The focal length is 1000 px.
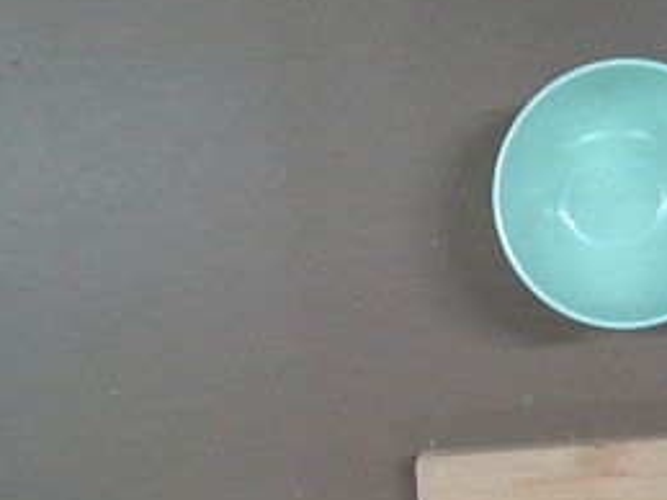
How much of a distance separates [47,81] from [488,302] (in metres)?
0.244

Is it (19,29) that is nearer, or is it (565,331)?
(565,331)

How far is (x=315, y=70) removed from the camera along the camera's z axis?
0.517m

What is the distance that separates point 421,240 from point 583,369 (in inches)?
4.15

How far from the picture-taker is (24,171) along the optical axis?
0.541 metres

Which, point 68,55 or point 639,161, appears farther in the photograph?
point 68,55

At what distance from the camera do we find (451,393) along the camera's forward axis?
1.665ft

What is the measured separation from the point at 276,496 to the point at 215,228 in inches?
5.57

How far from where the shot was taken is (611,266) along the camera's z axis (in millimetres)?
478

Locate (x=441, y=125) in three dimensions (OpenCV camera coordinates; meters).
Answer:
(0.055, -0.061, 0.507)

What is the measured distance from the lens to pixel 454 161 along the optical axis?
0.507 meters

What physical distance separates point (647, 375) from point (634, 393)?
11 mm

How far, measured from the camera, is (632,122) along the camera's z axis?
47.0 centimetres

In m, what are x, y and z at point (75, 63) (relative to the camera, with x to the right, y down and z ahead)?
(-0.124, -0.089, 0.536)

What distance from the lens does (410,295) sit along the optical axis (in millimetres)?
511

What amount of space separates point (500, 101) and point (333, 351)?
15.1cm

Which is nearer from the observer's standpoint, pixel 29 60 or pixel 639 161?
pixel 639 161

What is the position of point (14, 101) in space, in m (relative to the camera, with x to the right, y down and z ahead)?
(-0.155, -0.071, 0.541)

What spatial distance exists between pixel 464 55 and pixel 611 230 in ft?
0.369

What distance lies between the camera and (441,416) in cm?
50.8

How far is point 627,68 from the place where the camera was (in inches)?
17.46
